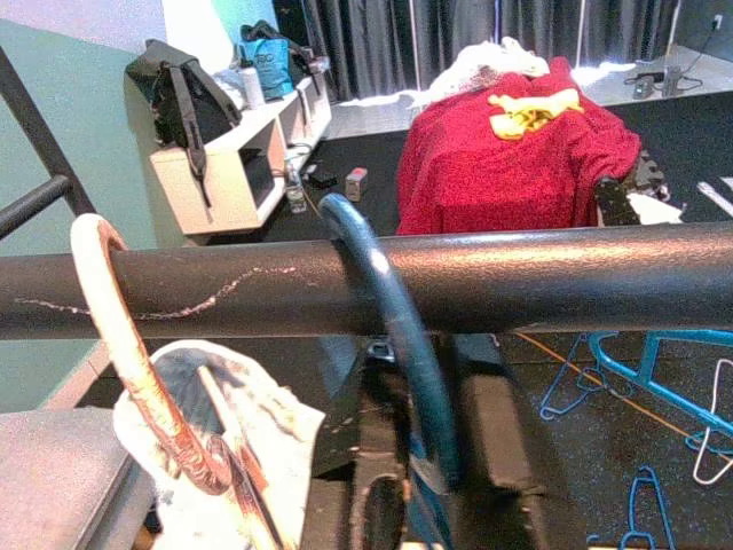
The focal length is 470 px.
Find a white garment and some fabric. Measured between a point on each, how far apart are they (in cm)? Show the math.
White garment: at (479, 65), depth ≈ 141.9 cm
Fabric: at (525, 114), depth ≈ 121.2 cm
Gap across the image ≈ 23.1 cm
Depth gap = 141.9 − 121.2 = 20.7 cm
Total distance = √(gap across the image² + depth gap²) = √(23.1² + 20.7²) = 31.0 cm
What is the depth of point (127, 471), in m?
0.79
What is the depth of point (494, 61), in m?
1.41
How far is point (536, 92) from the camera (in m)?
1.28
